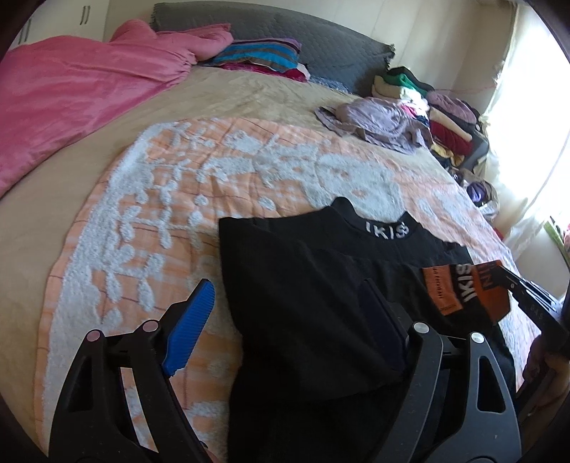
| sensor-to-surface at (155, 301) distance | 5.9 inches |
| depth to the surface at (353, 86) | 60.1 inches |
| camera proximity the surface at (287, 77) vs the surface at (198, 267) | The surface at (198, 267) |
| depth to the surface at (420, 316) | 7.1 inches |
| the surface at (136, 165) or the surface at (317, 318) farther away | The surface at (136, 165) |
